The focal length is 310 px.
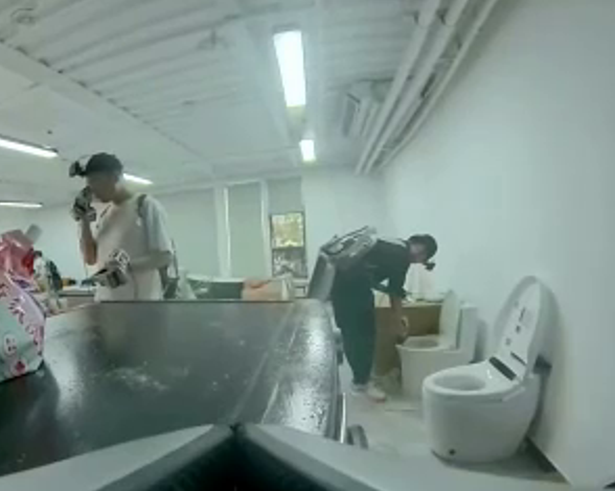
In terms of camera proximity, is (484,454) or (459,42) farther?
(459,42)

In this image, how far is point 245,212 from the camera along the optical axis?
4913mm

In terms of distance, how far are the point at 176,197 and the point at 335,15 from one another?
364.3 cm

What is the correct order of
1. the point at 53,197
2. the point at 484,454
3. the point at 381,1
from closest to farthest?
the point at 484,454 < the point at 381,1 < the point at 53,197

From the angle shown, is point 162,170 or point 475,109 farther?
point 162,170

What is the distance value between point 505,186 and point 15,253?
9.274 ft

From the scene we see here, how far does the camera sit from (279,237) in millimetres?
4961

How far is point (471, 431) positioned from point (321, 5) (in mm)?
2843

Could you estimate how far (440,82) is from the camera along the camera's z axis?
2.548 metres

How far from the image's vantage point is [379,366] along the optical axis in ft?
8.862

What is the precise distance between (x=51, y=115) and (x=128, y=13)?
200.6cm

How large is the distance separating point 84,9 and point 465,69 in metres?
3.178

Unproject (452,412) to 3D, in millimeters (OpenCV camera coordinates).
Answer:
(844, 902, 1618)

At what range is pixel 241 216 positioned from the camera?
489.7 cm

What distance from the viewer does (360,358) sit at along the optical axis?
2.525m

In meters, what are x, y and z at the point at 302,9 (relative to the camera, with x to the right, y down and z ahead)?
(0.035, -1.706, 2.048)

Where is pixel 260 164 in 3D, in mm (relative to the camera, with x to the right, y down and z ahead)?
(-712, -1297, 4906)

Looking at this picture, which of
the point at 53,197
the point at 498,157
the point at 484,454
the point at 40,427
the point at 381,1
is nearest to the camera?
the point at 40,427

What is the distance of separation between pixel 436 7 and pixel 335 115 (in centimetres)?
214.5

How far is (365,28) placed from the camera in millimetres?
2323

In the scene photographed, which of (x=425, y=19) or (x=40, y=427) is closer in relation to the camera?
(x=40, y=427)

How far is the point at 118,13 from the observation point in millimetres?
1707

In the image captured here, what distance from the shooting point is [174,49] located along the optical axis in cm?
228.6
